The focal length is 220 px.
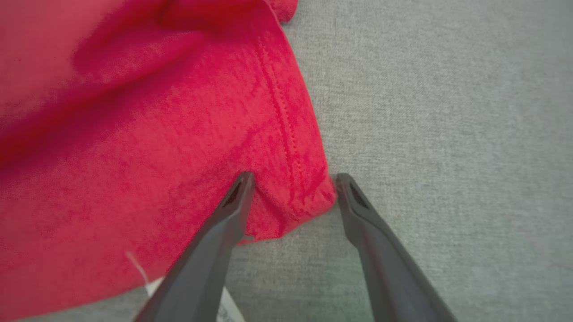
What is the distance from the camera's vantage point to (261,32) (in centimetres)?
11.1

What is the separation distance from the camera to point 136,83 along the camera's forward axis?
0.099 meters

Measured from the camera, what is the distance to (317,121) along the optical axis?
0.346 feet

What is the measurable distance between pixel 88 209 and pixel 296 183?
8.5 centimetres

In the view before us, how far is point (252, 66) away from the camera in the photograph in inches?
4.32

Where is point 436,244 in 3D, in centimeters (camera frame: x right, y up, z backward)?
(6.6, -3.7, -9.4)

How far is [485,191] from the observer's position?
0.341 feet

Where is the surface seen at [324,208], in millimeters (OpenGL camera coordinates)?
(16, -20, -92)

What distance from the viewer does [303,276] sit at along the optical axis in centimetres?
8.6

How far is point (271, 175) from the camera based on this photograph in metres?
0.096

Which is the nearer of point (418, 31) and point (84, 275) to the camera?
point (84, 275)

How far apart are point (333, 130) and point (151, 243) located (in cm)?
9.0

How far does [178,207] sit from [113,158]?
0.036 metres

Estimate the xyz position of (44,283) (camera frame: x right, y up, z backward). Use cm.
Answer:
(-9.1, -4.6, -7.7)

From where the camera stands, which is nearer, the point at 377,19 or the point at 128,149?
the point at 128,149

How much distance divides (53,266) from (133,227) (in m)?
0.032

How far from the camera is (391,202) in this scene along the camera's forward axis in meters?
0.098

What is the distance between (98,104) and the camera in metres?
0.095

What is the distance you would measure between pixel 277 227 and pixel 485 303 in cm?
9.5

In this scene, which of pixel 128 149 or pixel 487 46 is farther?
pixel 487 46

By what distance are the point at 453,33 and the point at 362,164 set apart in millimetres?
114
